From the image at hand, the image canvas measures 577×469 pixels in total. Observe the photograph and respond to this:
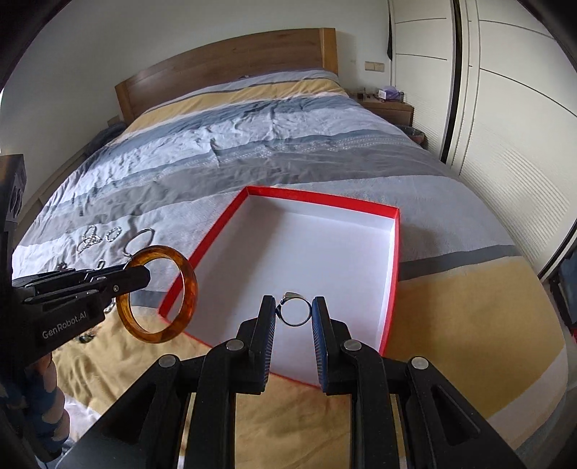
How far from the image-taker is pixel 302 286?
233 mm

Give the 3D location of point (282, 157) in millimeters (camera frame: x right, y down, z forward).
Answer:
(-24, -186, 441)

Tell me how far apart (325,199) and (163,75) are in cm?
190.7

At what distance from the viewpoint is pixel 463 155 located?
90.5 cm

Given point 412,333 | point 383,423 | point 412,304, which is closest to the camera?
point 383,423

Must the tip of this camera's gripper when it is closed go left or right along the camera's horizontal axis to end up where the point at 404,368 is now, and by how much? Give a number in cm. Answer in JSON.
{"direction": "right", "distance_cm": 3.8}

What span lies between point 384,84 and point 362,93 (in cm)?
34.6

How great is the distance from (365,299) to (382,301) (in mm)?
17

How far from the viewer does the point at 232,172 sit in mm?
418

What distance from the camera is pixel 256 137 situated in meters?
0.562

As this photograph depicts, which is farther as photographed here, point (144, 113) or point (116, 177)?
point (144, 113)

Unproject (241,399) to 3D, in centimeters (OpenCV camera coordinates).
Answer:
(-4.6, 13.5, 15.8)

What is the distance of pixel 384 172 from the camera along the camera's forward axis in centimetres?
36.9

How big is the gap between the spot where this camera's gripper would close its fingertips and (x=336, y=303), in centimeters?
9.9

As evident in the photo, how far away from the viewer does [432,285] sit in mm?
207

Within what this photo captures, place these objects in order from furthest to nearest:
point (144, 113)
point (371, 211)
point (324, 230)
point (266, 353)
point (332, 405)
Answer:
1. point (144, 113)
2. point (324, 230)
3. point (371, 211)
4. point (332, 405)
5. point (266, 353)

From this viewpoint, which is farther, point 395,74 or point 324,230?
point 395,74

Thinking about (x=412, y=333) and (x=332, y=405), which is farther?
(x=412, y=333)

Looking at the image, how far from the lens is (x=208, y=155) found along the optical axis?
517 millimetres

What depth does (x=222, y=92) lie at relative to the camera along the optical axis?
1095 mm

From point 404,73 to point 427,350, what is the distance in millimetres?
1889

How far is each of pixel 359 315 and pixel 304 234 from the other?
0.120 meters

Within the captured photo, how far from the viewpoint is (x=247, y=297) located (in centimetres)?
23.0

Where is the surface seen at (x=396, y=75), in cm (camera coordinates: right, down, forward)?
(85.0, -140.0, 128.2)

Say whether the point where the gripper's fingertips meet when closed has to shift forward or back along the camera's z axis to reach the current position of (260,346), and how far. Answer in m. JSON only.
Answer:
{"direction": "back", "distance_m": 0.055}

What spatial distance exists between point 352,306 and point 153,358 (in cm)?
22.2

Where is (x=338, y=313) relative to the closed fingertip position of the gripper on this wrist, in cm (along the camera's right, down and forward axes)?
(4.3, 3.0, 8.0)
